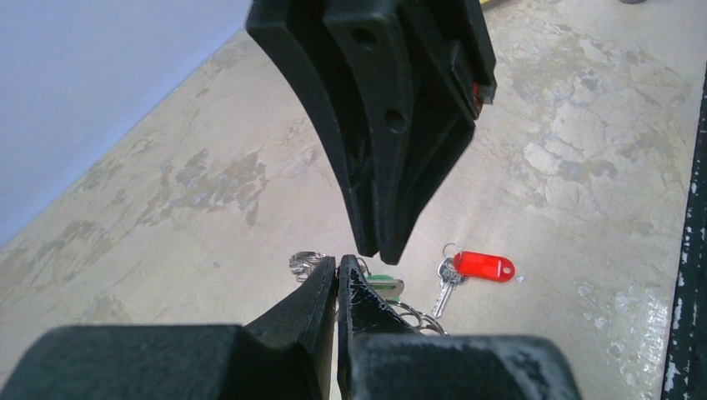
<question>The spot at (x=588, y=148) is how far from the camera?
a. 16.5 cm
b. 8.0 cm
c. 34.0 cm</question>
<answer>c</answer>
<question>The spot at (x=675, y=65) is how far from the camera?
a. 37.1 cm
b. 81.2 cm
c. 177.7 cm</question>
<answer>a</answer>
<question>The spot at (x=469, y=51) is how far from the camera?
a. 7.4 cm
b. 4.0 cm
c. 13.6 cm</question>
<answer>c</answer>
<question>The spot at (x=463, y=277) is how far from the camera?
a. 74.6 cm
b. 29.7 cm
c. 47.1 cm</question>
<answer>b</answer>
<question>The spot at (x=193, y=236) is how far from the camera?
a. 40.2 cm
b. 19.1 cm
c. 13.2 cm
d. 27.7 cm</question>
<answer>a</answer>
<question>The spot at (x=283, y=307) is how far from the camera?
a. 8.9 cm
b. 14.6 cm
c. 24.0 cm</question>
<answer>a</answer>
